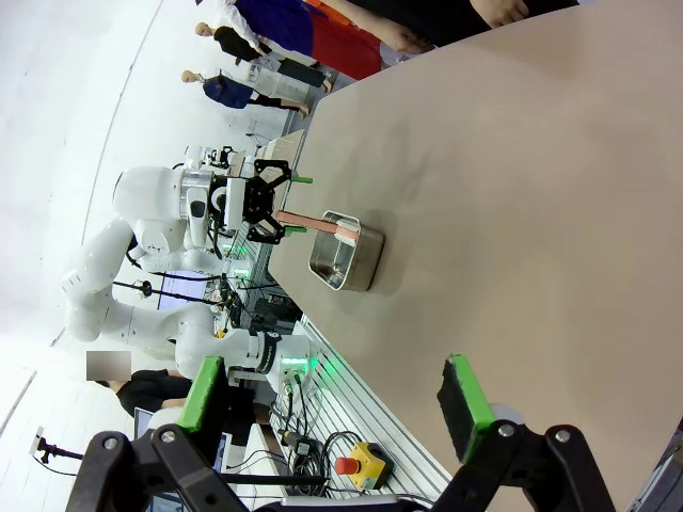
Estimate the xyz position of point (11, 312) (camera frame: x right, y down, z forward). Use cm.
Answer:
(-425.9, 61.8, 362.9)

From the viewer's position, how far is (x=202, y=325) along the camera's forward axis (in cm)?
100.9

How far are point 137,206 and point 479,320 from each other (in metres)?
0.554

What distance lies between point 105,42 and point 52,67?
0.737m

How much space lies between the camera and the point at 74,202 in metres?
3.842

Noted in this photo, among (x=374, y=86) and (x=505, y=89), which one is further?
(x=374, y=86)

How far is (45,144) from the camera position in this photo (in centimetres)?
350.8

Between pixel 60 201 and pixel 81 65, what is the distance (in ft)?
5.491

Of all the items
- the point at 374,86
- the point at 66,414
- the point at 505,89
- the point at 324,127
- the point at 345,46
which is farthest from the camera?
the point at 66,414

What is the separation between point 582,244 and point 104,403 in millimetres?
4055

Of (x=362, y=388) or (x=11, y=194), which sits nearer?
(x=362, y=388)

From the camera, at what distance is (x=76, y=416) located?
2756mm

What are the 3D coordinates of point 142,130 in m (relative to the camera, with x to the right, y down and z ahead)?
(-2.391, -1.588, 4.007)

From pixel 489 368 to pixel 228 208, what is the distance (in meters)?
0.408

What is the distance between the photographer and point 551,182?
1.218 ft

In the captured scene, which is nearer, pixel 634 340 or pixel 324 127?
pixel 634 340

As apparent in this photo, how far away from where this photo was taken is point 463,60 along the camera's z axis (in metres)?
0.554

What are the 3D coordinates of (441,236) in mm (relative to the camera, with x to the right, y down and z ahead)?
(136, -38, 525)

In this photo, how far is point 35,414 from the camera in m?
2.484

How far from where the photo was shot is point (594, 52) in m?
0.328

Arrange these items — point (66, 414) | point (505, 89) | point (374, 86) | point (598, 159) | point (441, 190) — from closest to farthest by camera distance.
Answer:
1. point (598, 159)
2. point (505, 89)
3. point (441, 190)
4. point (374, 86)
5. point (66, 414)

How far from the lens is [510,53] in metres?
0.457

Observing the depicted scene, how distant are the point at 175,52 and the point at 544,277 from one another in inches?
193.18
